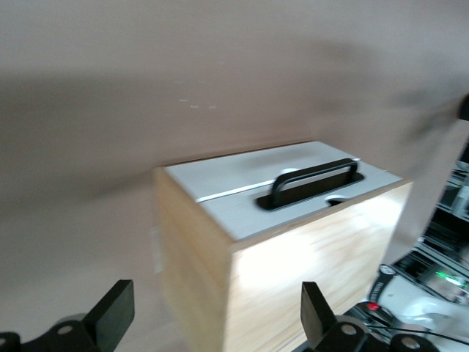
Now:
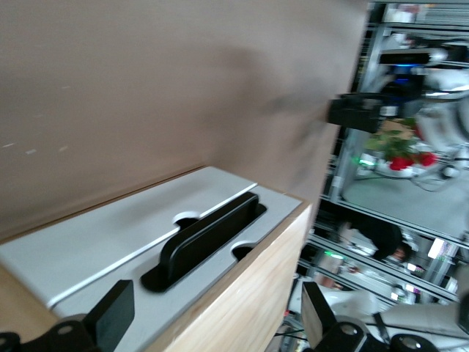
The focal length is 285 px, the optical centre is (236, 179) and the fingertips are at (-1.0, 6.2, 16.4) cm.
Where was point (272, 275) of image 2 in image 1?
[361, 235]
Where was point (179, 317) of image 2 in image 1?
[279, 227]
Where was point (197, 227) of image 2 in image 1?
[299, 172]
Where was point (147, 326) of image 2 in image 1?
[256, 226]
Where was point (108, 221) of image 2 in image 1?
[236, 164]
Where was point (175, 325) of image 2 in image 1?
[275, 230]
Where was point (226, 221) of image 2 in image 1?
[326, 179]
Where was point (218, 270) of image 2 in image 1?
[312, 208]
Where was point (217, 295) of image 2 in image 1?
[309, 221]
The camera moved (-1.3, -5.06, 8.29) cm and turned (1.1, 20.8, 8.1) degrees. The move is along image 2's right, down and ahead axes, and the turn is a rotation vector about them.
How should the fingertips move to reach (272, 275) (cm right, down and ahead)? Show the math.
Match in image 1: (361, 235)
Lens distortion: small
With the camera's turn undone = (361, 235) rotated by (-1.1, -20.8, -8.1) degrees = (257, 226)
Disparity in y = 226 − 275 = -49 px
Pixels from centre = 226 − 179 = 47 px
Depth = (focal length × move down − pixels from centre × move ahead) / disparity = (285 × (-5.06) − 47 × 8.29) / (-49) = (-1442.1 − 389.63) / (-49) = -1831.73 / (-49) = 37.4 cm
Right of the camera = (x − centre x) × depth / focal length = (272 − 236) × 37.4 / 285 = 4.7 cm
Down from the camera = (y − centre y) × depth / focal length = (275 − 179) × 37.4 / 285 = 12.6 cm
Offset = (right, down, depth) − fingertips = (4.7, 12.6, 37.4) − (-1.0, 6.2, 16.4) = (5.7, 6.4, 21.0) cm
Would the fingertips close on that exact spot? no
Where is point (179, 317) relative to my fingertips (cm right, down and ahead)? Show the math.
Match in image 1: (279, 227)
Lens distortion: small
With the camera's turn undone = (279, 227) rotated by (-1.1, -20.8, -8.1) degrees = (182, 234)
Disparity in y = 234 − 317 = -83 px
Pixels from centre = 234 − 179 = 55 px
Depth = (focal length × move down − pixels from centre × move ahead) / disparity = (285 × (-5.06) − 55 × 8.29) / (-83) = (-1442.1 − 455.95) / (-83) = -1898.05 / (-83) = 22.9 cm
Right of the camera = (x − centre x) × depth / focal length = (179 − 236) × 22.9 / 285 = -4.6 cm
Down from the camera = (y − centre y) × depth / focal length = (317 − 179) × 22.9 / 285 = 11.1 cm
Offset = (right, down, depth) − fingertips = (-4.6, 11.1, 22.9) − (-1.0, 6.2, 16.4) = (-3.6, 4.9, 6.5) cm
Would the fingertips close on that exact spot? no
